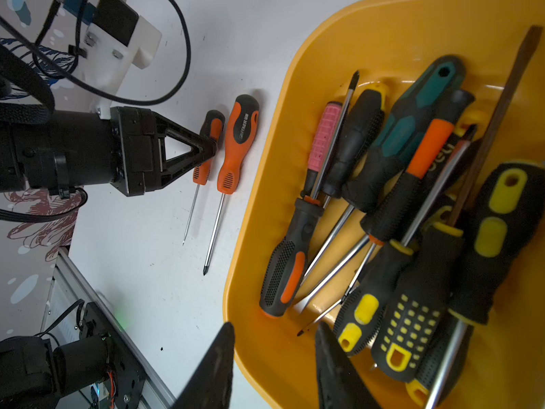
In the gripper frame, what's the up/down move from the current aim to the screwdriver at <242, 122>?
Up: 5.2 centimeters
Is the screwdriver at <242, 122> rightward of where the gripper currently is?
No
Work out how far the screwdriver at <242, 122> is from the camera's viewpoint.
23.0 centimeters
